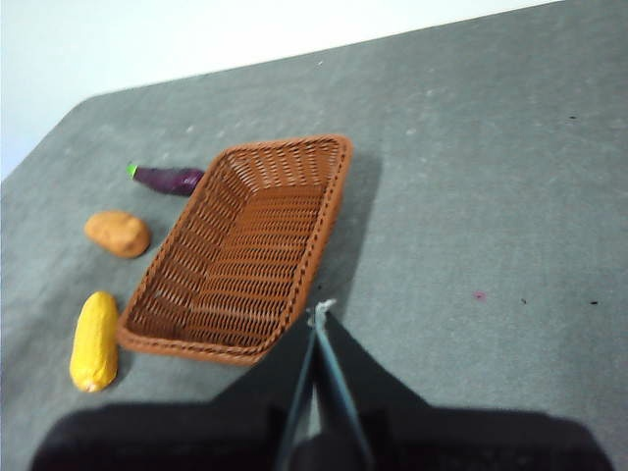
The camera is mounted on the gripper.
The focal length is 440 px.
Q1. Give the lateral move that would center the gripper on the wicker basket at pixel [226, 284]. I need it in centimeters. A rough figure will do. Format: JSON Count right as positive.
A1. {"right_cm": -11}

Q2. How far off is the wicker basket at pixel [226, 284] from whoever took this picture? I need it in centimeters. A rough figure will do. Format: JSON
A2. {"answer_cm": 50}

